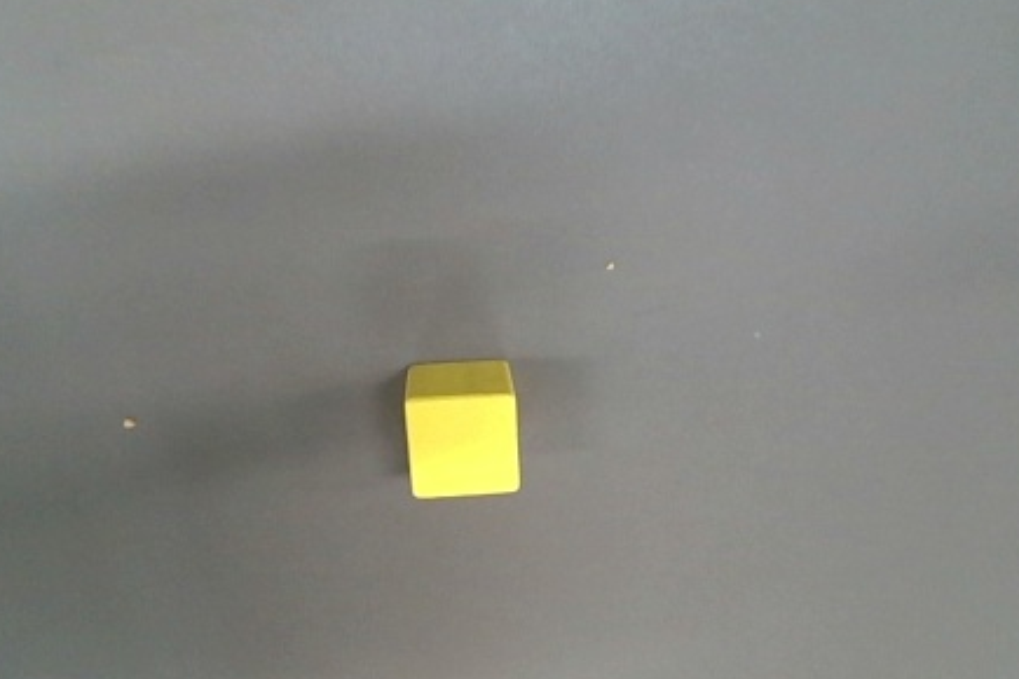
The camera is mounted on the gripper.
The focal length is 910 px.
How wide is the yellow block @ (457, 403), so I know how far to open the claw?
Maybe 49 mm.
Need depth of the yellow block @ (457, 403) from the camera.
It's roughly 410 mm from the lens.
